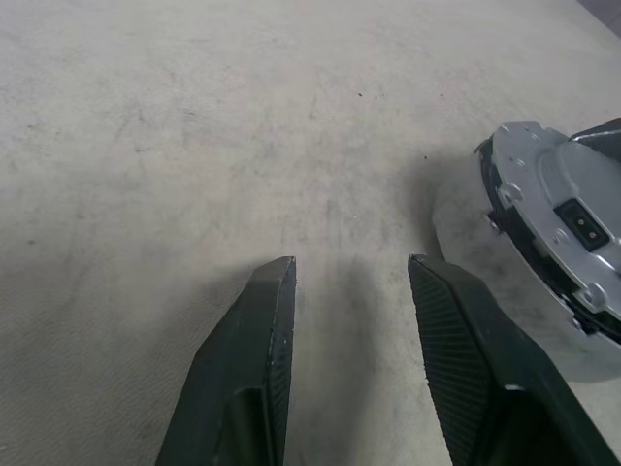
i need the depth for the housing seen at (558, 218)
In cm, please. roughly 10.1 centimeters
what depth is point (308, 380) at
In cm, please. roughly 8.6 centimeters
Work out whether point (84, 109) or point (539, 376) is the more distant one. point (84, 109)
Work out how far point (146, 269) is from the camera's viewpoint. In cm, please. roughly 8.9 centimeters
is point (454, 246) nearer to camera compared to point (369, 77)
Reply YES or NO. YES
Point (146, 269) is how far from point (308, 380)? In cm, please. roughly 4.5 centimeters
